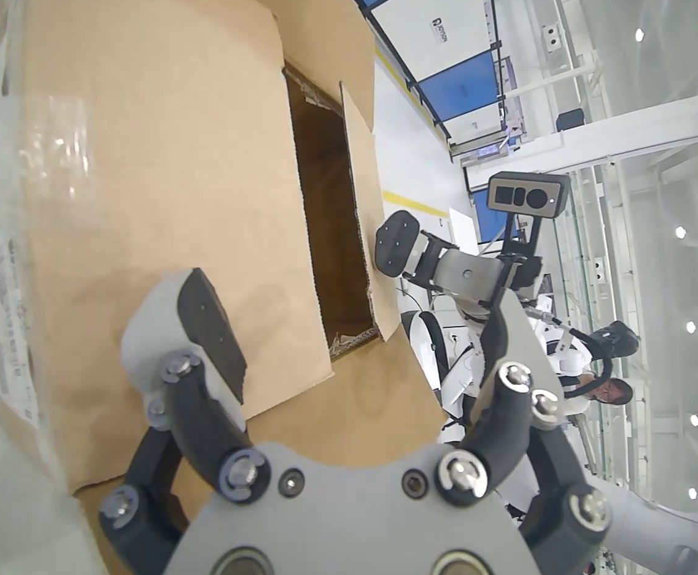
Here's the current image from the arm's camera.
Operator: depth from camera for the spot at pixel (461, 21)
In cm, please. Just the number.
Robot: 264.7
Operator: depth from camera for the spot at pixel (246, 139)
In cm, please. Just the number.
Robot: 17.0
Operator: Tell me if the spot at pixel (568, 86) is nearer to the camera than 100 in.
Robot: No.
